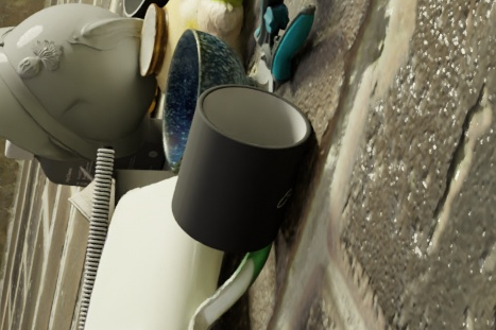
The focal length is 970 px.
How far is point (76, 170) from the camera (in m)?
1.072
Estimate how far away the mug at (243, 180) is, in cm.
68.3
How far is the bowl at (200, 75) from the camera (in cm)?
79.5
